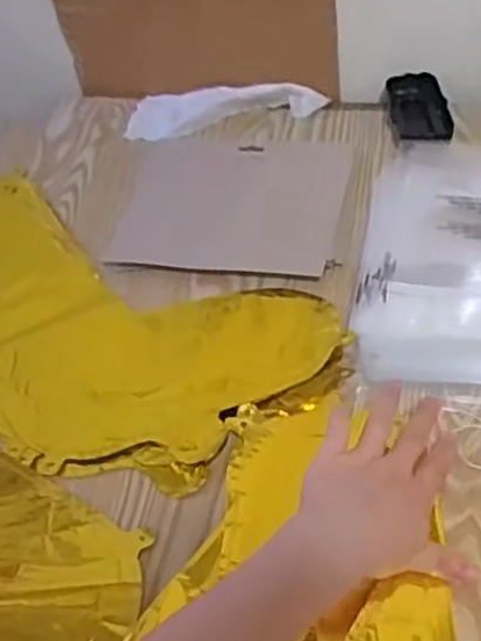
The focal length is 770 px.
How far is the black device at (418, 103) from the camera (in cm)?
74.7
